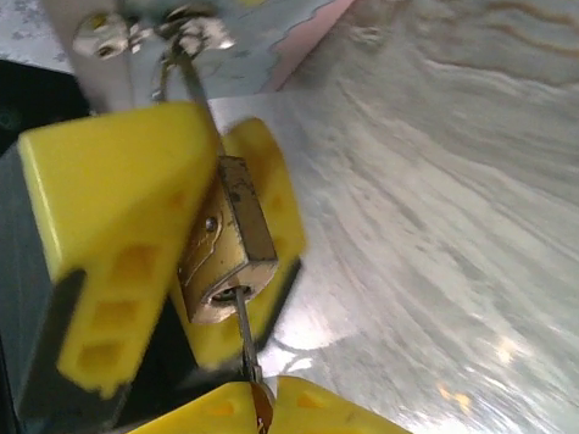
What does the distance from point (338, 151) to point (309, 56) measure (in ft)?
0.120

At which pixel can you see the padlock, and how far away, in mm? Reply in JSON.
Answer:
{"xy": [232, 244], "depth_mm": 87}

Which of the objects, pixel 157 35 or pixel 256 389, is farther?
pixel 157 35

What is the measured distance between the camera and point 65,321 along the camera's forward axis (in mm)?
83

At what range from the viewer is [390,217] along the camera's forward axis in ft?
0.414

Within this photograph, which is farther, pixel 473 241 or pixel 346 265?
pixel 346 265

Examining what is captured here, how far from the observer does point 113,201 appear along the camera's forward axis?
82mm

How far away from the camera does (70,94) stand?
16.1cm

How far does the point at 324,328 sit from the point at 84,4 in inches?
5.69

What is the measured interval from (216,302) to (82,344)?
2.7 centimetres

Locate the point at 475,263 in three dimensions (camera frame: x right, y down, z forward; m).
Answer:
(0.036, 0.009, 0.096)

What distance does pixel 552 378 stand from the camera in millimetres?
81

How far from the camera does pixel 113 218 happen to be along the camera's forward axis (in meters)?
0.080

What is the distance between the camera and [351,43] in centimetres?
13.2

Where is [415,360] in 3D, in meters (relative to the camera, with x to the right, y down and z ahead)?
(0.033, 0.038, 0.126)

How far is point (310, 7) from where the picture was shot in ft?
0.414

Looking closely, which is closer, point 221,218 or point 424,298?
point 221,218

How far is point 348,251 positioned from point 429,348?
4.8 cm

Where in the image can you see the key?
(245,341)
